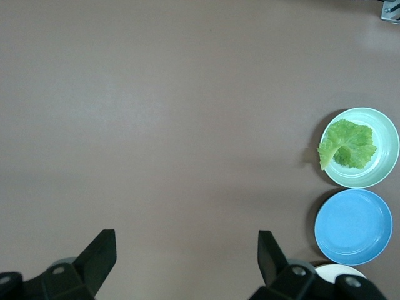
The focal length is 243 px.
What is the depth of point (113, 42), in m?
0.570
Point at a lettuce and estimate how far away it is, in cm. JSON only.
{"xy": [347, 145], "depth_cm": 58.7}
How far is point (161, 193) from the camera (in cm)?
60.2
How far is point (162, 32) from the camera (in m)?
0.572
